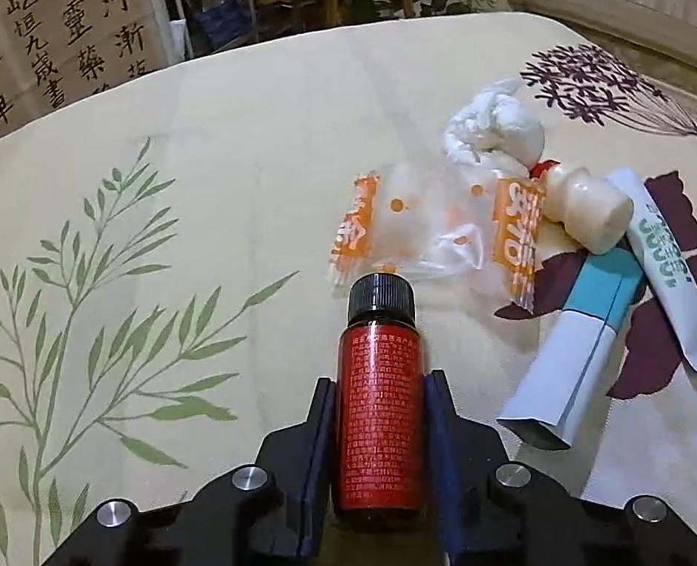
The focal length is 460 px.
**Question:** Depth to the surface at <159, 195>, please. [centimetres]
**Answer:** 20.2 cm.

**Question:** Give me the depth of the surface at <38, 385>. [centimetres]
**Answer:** 14.1 cm.

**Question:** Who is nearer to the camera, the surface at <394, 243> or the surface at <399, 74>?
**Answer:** The surface at <394, 243>.

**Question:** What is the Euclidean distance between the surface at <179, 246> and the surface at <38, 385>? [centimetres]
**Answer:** 8.2 cm.

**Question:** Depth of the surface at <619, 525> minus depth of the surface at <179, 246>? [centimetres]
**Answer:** -11.5 cm.

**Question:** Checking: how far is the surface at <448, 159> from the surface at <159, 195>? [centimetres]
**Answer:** 13.4 cm.

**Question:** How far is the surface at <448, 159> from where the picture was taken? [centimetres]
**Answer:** 16.5 cm.

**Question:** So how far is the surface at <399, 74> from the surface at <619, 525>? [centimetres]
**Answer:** 25.7 cm.

